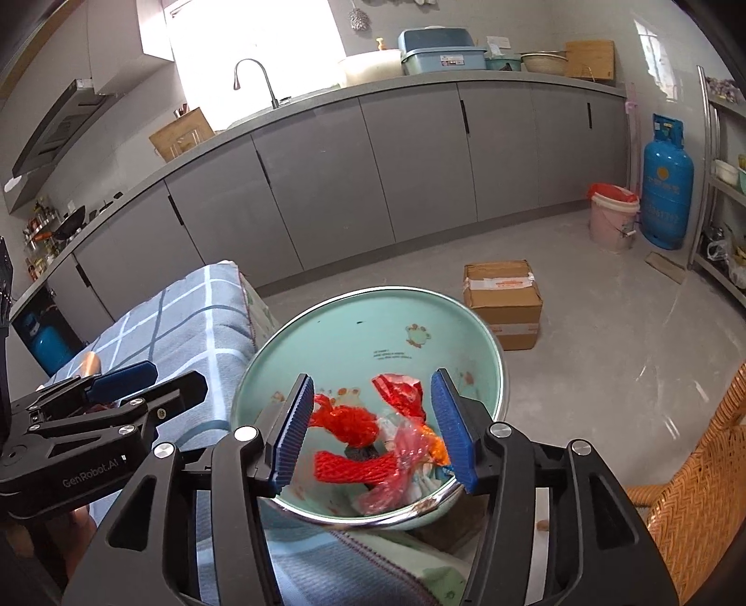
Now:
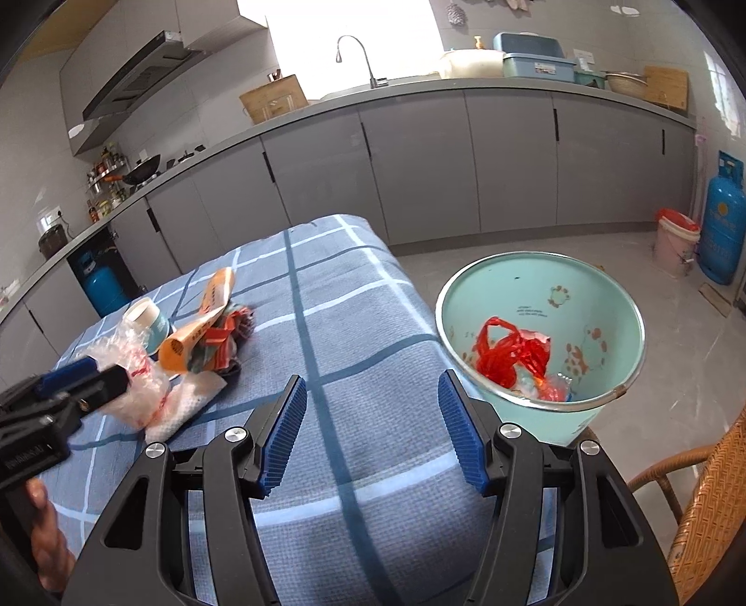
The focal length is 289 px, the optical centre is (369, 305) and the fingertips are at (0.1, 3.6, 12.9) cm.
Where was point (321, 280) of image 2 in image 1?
[167, 352]
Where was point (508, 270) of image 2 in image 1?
[346, 316]
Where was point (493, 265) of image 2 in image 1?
[323, 314]
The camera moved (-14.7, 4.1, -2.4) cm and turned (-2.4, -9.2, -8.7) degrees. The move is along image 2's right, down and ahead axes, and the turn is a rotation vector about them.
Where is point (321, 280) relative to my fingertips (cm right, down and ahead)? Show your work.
Match in image 1: (167, 352)
Lens distortion: too large to triangulate
Depth by eye ~ 35.3 cm
Right of the camera ~ -6.0 cm
Down from the camera ~ -3.2 cm
Offset = (right, down, depth) - fingertips = (-6.0, -3.2, 35.3) - (0.1, 3.6, 12.9) = (-6.1, -6.8, 22.4) cm
Between the fingers? no
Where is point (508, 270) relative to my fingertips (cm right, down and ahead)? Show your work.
Match in image 1: (346, 316)
Lens distortion: too large to triangulate
Depth by eye ~ 32.1 cm
Right of the camera ~ 17.0 cm
Down from the camera ~ -4.4 cm
Offset = (right, down, depth) - fingertips = (17.0, -4.4, 32.1) - (0.1, 3.6, 12.9) = (16.9, -8.0, 19.2) cm
Between the fingers? no
